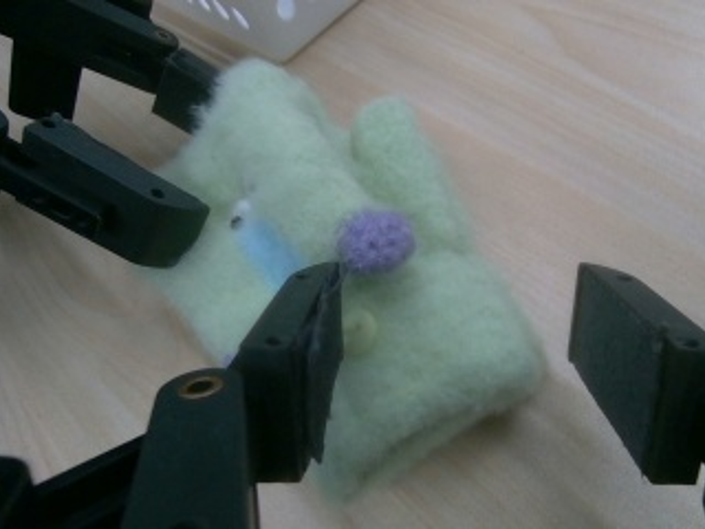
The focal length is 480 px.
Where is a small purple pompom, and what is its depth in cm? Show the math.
Location: (377, 236)
Endpoints: (338, 243), (415, 243)
Span in the image = 415 - 338 = 77 px
Real span ≈ 1.7 cm
Depth = focal length * real span / span in the image = 480 * 1.7 / 77 = 10.6 cm
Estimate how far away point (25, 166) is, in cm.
11.1
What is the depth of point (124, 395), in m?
0.153
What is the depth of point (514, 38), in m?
0.196
